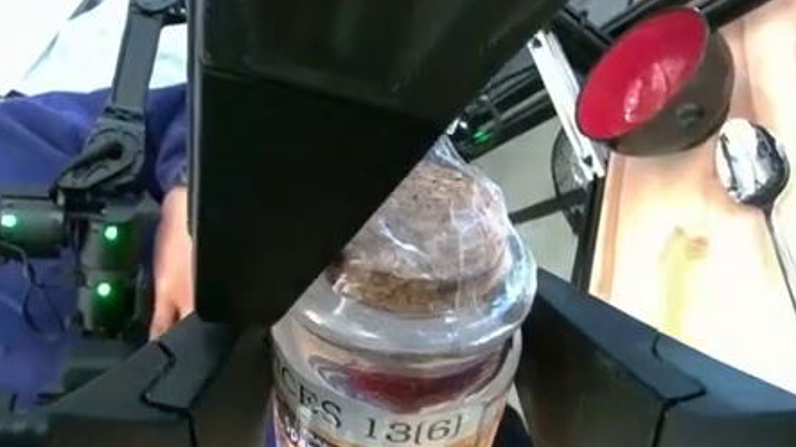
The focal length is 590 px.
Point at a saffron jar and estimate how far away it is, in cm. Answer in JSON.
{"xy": [399, 361], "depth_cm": 7.6}
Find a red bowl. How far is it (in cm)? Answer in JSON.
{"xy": [647, 76], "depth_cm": 46.8}
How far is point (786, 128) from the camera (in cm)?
39.1
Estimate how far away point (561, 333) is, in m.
0.079
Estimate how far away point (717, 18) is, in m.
0.493
